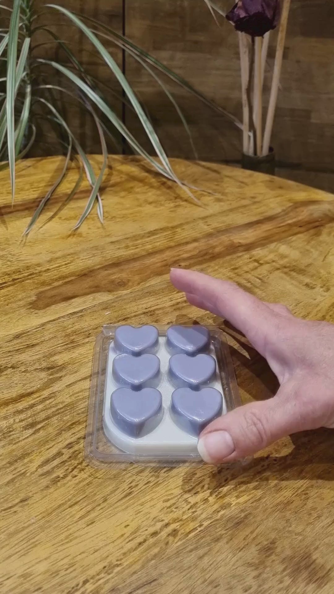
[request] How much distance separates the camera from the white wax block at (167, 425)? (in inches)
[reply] 15.9 inches
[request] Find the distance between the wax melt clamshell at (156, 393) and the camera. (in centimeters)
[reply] 41.1 centimeters
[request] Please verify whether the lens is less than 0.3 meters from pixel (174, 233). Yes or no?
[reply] no
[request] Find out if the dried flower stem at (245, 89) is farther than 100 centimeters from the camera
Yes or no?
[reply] no
